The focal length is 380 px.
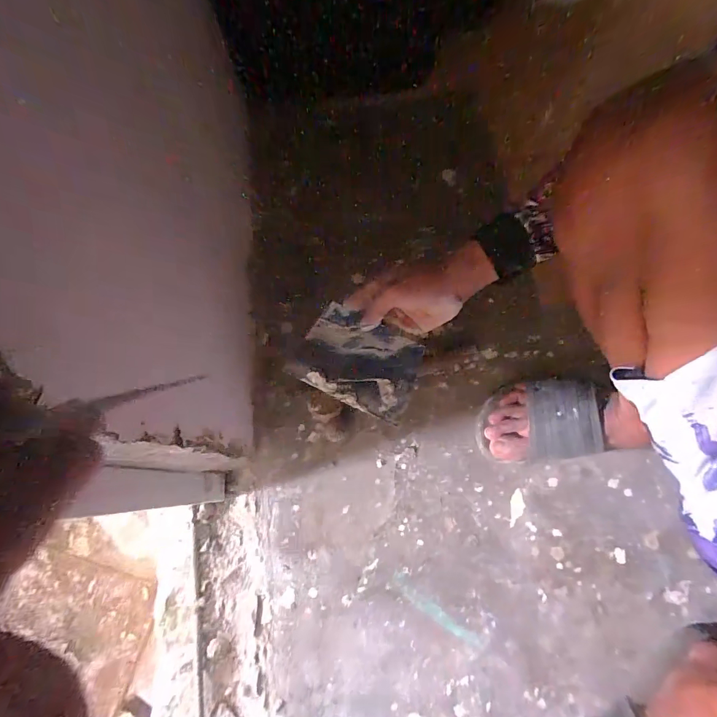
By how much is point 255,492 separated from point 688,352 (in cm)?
50.2

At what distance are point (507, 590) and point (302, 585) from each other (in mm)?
269

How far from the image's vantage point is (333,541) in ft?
1.686

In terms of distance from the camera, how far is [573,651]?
18.45 inches

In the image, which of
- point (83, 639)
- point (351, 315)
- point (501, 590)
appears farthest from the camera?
point (83, 639)

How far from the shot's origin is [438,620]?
48.5 cm

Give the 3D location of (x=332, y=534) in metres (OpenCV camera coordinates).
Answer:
(-0.036, 0.242, 0.516)

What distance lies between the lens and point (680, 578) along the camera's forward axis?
49.0 centimetres

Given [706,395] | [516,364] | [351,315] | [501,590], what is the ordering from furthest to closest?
1. [516,364]
2. [501,590]
3. [351,315]
4. [706,395]

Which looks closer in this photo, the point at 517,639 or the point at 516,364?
the point at 517,639

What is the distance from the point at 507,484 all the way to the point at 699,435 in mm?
263

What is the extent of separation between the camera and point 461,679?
1.527 feet

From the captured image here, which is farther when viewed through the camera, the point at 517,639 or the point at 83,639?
the point at 83,639

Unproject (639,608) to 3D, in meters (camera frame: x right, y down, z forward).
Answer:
(0.359, 0.321, 0.483)

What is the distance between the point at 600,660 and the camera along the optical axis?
0.465 m

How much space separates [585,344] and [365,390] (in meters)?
0.372

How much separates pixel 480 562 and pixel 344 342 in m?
0.347

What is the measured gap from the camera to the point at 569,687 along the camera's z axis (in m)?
0.460

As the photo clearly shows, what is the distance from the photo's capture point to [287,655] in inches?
18.66

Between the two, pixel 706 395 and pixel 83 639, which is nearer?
pixel 706 395

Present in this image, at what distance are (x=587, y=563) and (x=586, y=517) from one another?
5.8 centimetres

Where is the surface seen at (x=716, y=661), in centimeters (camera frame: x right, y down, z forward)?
(40.5, 34.3, 42.6)

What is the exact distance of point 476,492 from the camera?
0.531 m
